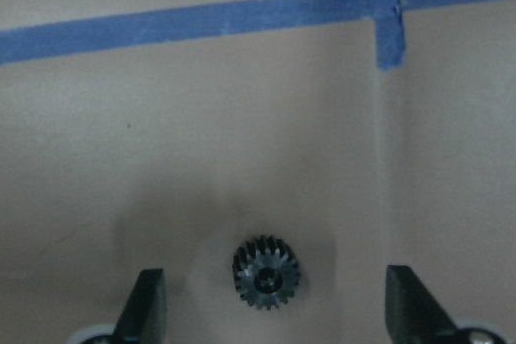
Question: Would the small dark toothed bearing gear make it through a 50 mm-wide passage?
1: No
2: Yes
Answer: 2

